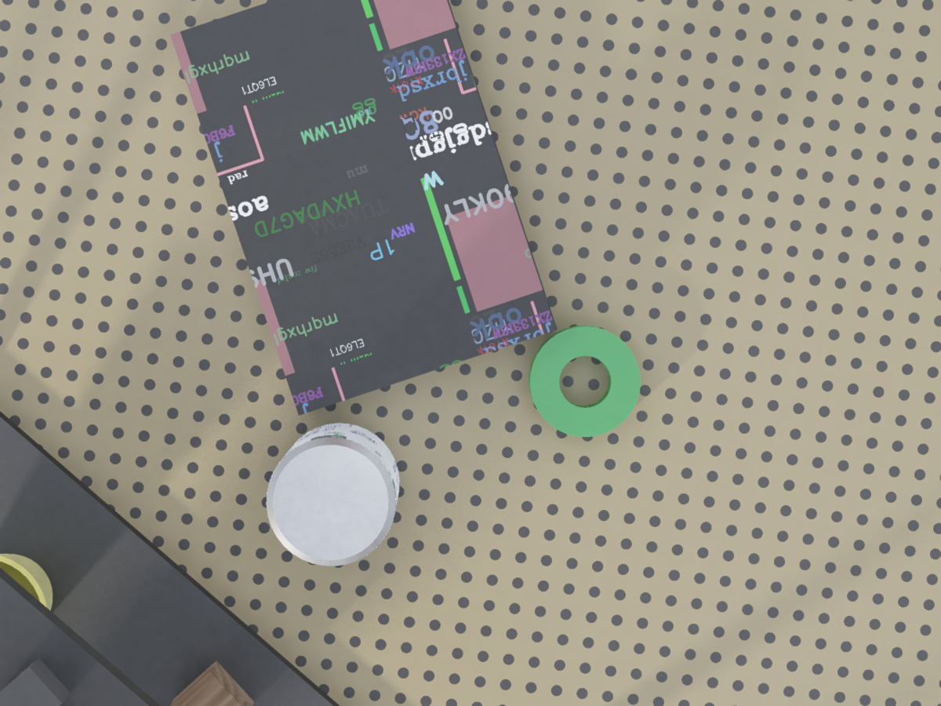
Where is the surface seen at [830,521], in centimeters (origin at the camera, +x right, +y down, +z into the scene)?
(22.5, 10.5, 129.2)

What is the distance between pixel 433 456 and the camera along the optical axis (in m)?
1.287

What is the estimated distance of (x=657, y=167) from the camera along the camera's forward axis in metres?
1.280

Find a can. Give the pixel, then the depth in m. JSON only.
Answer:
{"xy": [333, 495], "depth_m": 1.176}

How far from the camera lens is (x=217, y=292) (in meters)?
1.280

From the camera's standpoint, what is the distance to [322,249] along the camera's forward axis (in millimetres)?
1247

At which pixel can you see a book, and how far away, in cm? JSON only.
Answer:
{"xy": [363, 190], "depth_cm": 124.5}

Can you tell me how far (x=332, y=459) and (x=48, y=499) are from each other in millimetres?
206

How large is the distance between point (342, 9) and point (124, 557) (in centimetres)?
36.1

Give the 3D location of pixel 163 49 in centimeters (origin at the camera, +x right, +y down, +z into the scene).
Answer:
(-18.9, -18.7, 127.3)

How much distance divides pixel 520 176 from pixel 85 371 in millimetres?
295

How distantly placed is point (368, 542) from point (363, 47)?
0.980ft

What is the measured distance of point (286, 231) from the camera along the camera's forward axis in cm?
124.6

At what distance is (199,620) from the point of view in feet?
4.183

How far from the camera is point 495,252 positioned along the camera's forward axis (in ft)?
4.095

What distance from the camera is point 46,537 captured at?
4.171 feet
